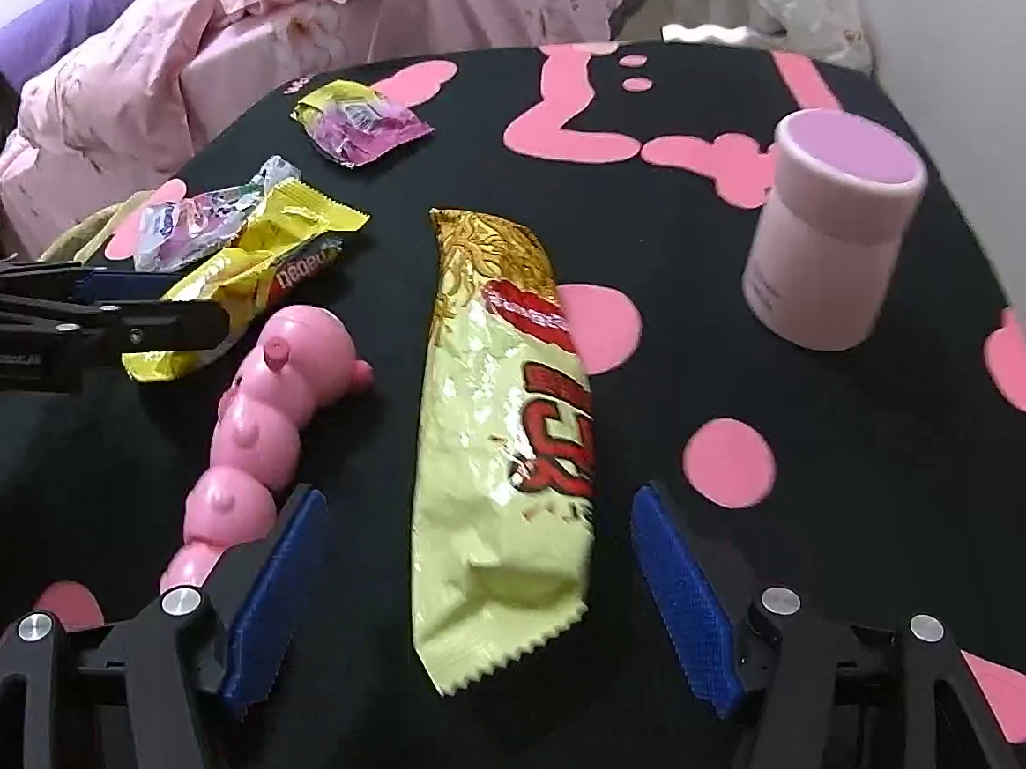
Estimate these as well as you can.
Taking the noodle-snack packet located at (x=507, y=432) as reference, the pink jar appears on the right side in the photo.
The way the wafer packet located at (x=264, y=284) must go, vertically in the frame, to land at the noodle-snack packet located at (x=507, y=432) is down.
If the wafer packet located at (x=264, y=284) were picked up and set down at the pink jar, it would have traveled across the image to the right.
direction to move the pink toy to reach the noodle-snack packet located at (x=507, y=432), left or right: right
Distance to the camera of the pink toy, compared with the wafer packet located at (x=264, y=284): closer.
